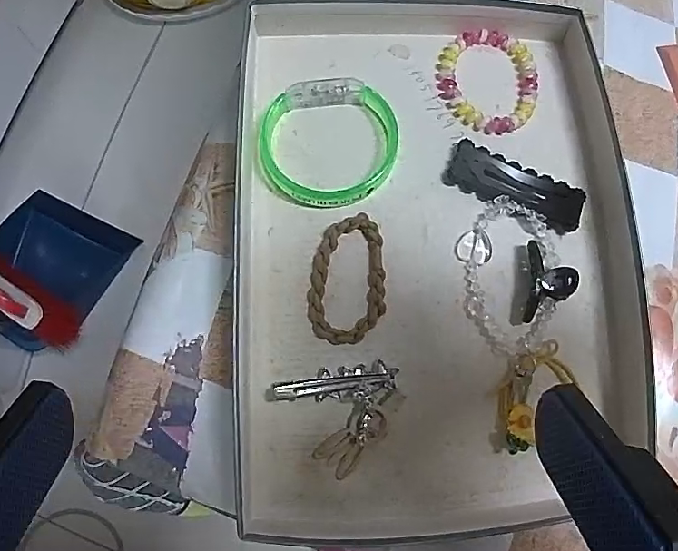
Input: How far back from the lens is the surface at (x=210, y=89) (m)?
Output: 0.939 metres
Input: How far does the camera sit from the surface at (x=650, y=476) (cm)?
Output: 7.9 centimetres
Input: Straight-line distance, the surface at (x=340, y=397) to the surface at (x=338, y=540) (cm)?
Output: 7.4 centimetres
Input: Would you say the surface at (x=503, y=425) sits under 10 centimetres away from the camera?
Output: no
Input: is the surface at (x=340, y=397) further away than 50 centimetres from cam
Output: no
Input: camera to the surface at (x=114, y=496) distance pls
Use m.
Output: 0.352 metres
